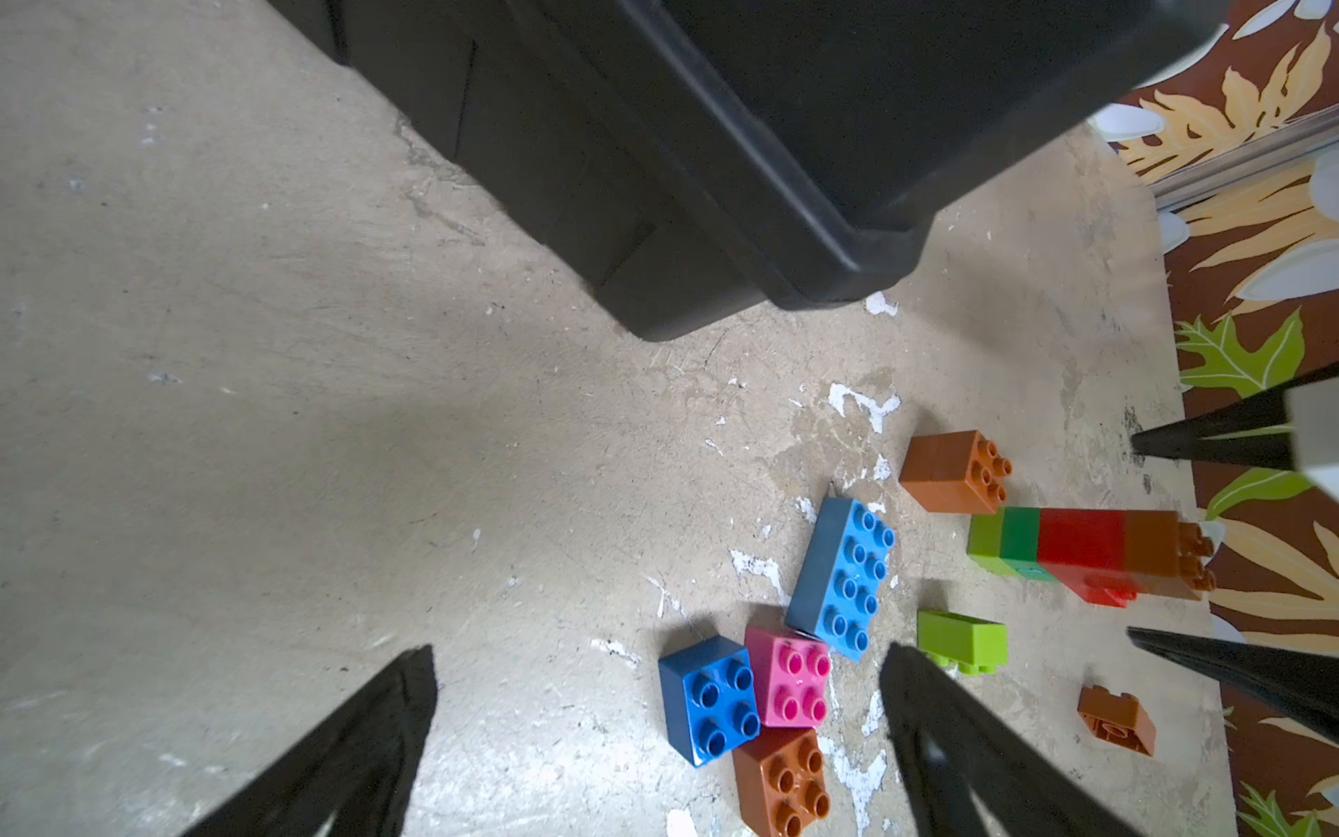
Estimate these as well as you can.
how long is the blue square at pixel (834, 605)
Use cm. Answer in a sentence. From one end to the other, the blue square at pixel (834, 605) is roughly 6.0 cm.
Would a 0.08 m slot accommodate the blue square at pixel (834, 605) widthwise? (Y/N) Y
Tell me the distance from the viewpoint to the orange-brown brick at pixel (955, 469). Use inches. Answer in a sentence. The depth of the orange-brown brick at pixel (955, 469) is 10.0 in.
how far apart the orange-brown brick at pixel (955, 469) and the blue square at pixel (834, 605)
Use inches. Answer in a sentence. Between the orange-brown brick at pixel (955, 469) and the blue square at pixel (834, 605), the distance is 4.1 in.
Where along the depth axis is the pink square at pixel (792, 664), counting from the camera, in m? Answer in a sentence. Measured from the camera, the pink square at pixel (792, 664) is 0.198 m away.
